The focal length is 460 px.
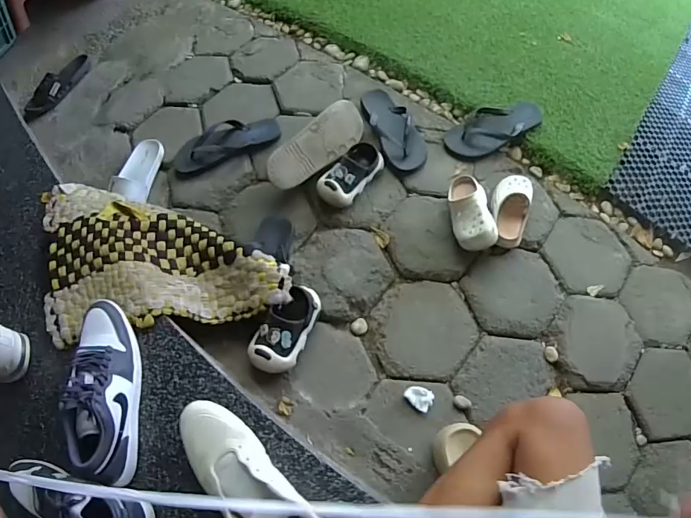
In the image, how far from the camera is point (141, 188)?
97.2 centimetres

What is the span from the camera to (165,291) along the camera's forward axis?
2.444 ft

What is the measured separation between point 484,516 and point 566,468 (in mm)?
136

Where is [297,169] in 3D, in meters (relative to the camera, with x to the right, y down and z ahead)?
(-0.105, -0.185, 0.953)

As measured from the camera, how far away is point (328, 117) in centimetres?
100.0

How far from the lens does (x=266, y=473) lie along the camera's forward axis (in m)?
0.496

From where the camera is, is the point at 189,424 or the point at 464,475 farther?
the point at 189,424

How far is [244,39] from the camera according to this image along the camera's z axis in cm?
126.0

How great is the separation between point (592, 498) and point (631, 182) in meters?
0.827

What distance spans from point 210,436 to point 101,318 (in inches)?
10.35

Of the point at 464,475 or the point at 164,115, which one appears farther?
the point at 164,115

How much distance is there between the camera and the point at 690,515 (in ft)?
1.128

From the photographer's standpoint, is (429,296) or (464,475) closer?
(464,475)

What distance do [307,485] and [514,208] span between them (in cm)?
67.0

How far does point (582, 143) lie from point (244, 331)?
892 millimetres

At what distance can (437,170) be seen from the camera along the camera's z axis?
100.4 cm

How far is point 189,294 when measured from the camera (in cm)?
78.2

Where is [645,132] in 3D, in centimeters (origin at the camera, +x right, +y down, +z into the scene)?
(81.2, -36.5, 103.7)

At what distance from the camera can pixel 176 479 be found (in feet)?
1.887

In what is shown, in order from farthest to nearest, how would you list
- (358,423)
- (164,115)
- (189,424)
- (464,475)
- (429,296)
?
(164,115) → (429,296) → (358,423) → (189,424) → (464,475)

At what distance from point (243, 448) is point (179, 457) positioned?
137mm

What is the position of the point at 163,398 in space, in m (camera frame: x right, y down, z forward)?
(-0.286, 0.204, 0.640)

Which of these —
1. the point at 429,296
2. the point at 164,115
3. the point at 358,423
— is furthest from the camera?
the point at 164,115
